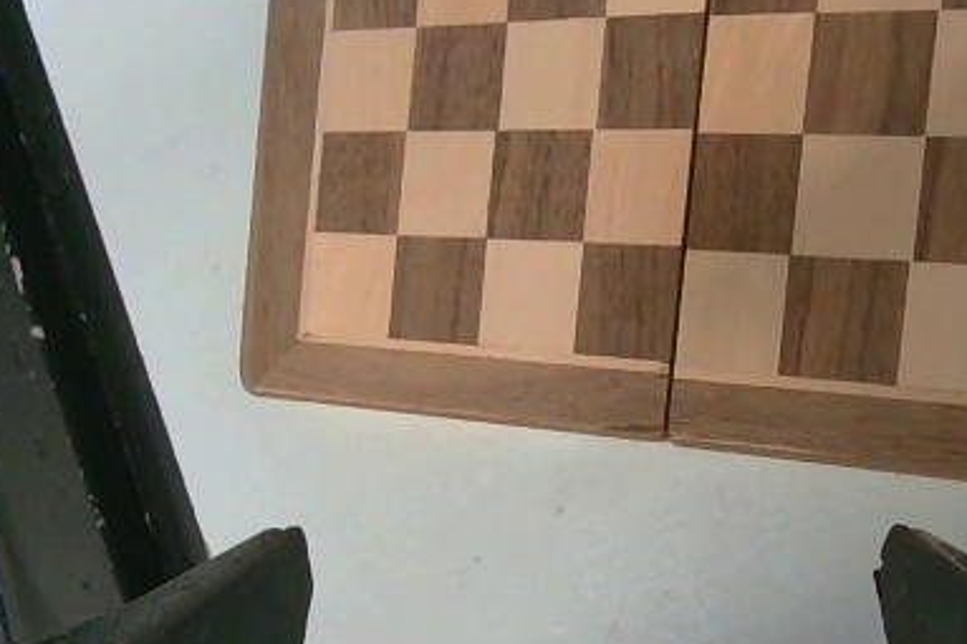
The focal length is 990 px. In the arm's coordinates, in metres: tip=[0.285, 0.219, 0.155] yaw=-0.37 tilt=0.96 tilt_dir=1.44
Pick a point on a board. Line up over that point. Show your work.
Board: at (831, 142)
Where the gripper would land: (755, 509)
Offset right in the image ≈ 0.026 m
Offset up in the image ≈ 0.093 m
Image right, in the arm's axes = (cos(yaw), sin(yaw)) = (cos(-0.37), sin(-0.37)) = (0.932, -0.362)
Image up, in the arm's axes = (-sin(yaw), cos(yaw)) = (0.362, 0.932)
Move = offset right · image right + offset up · image up = 0.026 · (0.932, -0.362) + 0.093 · (0.362, 0.932) = (0.058, 0.077) m
Goal = tip + move = (0.285, 0.219) + (0.058, 0.077) = (0.343, 0.296) m
Distance to move = √(0.058² + 0.077²) = 0.096 m
Lined up before the move (within 0.02 m)? 0.096 ≥ 0.02, so no
